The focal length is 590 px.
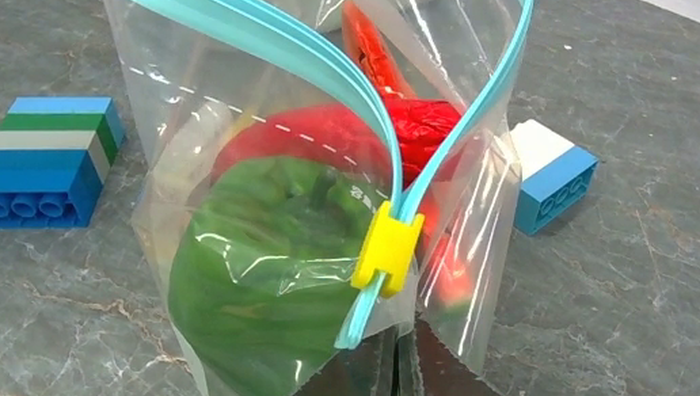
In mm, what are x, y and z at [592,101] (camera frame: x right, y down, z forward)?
(203, -81, 478)

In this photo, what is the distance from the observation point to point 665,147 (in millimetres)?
434

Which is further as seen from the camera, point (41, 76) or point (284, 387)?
point (41, 76)

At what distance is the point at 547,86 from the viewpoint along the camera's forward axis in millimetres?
494

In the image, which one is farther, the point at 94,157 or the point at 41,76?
the point at 41,76

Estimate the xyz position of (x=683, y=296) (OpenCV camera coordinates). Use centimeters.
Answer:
(20.1, 5.9, 33.2)

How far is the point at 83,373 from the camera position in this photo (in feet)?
1.005

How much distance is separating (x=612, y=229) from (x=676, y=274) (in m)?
0.049

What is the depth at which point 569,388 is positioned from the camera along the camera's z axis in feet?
0.954

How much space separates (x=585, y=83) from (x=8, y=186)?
435 mm

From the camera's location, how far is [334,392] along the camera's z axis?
0.277 ft

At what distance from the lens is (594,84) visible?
496 millimetres

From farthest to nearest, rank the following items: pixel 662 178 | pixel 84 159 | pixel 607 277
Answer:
pixel 662 178
pixel 84 159
pixel 607 277

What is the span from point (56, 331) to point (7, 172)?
0.356 ft

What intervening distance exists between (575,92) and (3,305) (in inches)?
17.20

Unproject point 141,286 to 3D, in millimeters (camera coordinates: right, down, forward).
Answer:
(-119, 52, 347)

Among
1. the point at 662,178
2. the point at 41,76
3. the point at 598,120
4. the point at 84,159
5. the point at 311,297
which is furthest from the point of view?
the point at 41,76

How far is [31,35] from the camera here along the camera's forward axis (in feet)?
1.814

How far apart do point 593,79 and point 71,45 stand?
457 mm

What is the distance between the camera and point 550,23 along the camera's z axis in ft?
1.885

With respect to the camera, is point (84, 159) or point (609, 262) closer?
point (609, 262)

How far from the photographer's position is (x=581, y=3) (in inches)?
23.90

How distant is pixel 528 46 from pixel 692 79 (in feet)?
0.487
